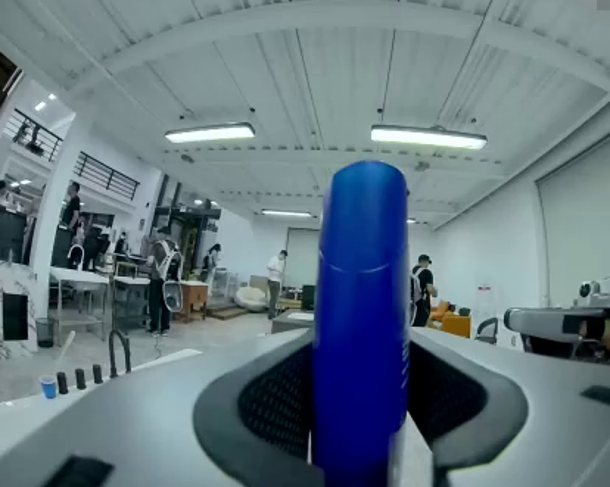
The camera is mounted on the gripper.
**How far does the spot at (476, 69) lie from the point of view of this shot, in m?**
~1.13 meters.

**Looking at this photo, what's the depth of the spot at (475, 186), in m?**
~3.10 meters.

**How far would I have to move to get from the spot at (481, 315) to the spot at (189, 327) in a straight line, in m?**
~5.00 meters.

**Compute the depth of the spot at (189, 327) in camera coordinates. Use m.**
~4.02 meters.

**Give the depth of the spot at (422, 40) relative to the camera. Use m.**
~1.07 meters.

